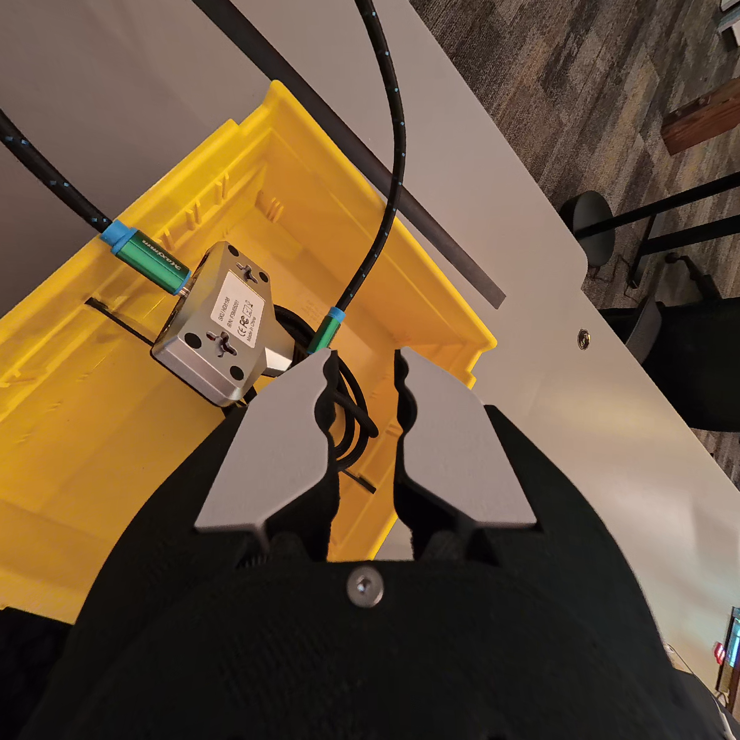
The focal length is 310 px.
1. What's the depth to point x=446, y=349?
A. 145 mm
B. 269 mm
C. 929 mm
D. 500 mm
B. 269 mm
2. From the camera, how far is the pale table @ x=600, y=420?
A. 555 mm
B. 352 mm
A. 555 mm
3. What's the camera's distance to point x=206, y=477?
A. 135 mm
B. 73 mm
B. 73 mm
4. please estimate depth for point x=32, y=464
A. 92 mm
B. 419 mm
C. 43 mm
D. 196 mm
D. 196 mm
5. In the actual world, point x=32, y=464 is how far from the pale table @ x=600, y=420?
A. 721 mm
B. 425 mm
A. 721 mm
